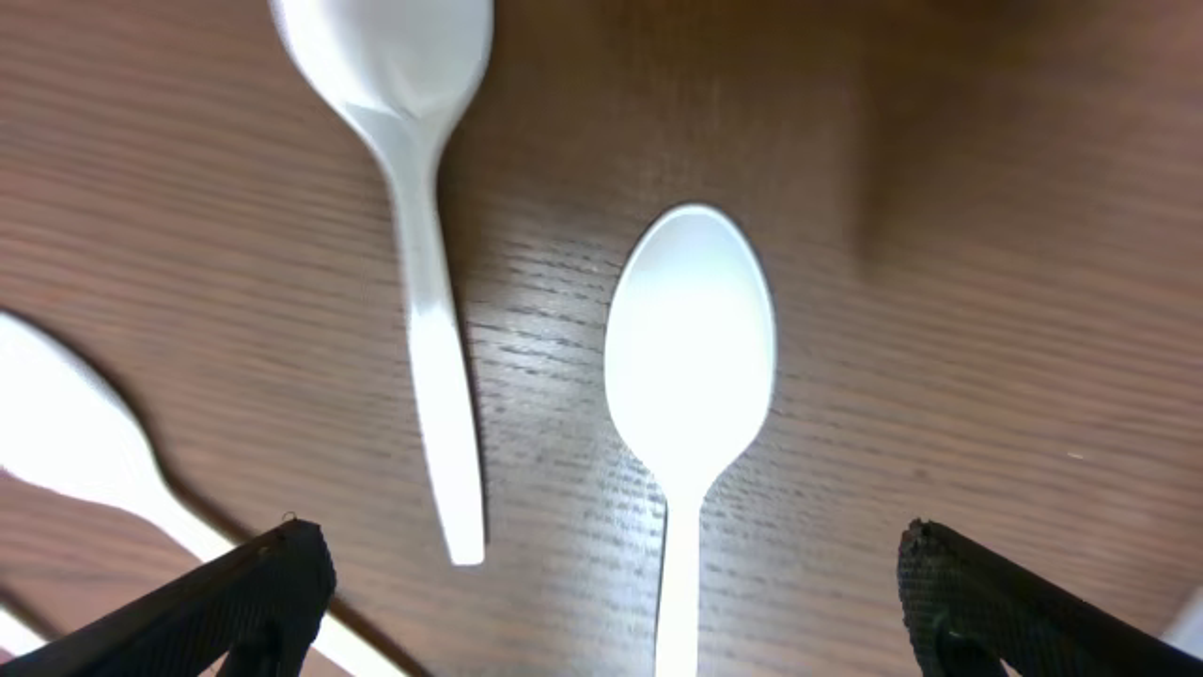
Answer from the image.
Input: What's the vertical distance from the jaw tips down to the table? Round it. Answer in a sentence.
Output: To bring its tips level with the table, the hand must descend 5 cm.
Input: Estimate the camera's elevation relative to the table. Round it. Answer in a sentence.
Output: The lens's height over the table is 13 cm.
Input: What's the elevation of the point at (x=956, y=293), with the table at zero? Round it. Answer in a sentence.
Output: Relative to the table, the height of the point at (x=956, y=293) is 0 cm.
